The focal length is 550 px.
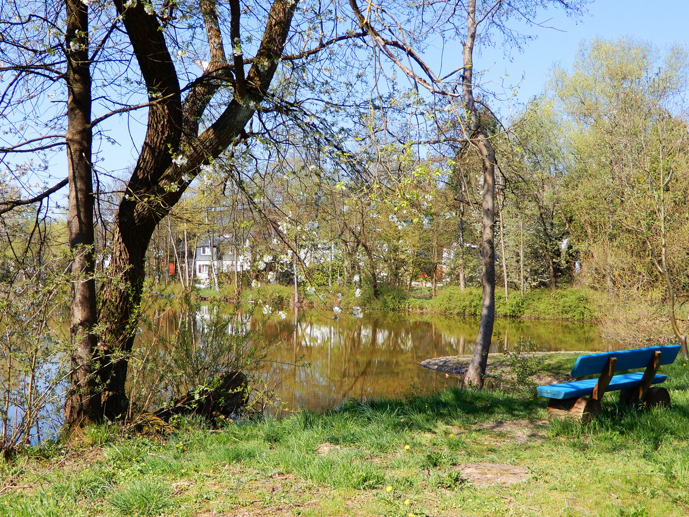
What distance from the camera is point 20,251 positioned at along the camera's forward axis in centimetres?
600

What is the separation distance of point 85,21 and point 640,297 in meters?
13.1

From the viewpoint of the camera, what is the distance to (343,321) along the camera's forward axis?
990 inches

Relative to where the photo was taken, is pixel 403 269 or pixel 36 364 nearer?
pixel 36 364

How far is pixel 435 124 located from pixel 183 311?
162 inches

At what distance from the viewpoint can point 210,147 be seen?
211 inches

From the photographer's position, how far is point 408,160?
444 centimetres

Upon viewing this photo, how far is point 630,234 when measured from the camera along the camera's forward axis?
15693mm

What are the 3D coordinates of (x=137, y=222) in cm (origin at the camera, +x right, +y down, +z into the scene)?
(-206, -36, 540)

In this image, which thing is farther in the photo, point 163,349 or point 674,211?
point 674,211

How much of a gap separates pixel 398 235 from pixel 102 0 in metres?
23.7

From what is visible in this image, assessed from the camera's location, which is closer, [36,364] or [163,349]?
[36,364]

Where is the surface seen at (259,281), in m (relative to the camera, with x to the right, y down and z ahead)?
(-1.09, 0.30, 7.04)

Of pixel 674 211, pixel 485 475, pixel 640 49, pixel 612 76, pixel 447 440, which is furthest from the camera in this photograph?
pixel 640 49

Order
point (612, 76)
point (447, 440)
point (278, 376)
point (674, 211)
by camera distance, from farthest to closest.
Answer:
point (612, 76), point (674, 211), point (278, 376), point (447, 440)

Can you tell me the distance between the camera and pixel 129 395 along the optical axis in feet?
19.2

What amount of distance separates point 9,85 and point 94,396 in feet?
10.5

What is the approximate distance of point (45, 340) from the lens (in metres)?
4.58

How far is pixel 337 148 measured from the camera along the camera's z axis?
18.6 feet

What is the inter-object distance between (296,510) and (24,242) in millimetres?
4325

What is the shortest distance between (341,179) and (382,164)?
1.04 meters

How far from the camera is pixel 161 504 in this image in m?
3.43

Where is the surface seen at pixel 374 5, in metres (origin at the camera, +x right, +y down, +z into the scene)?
(0.22, -1.90, 4.21)
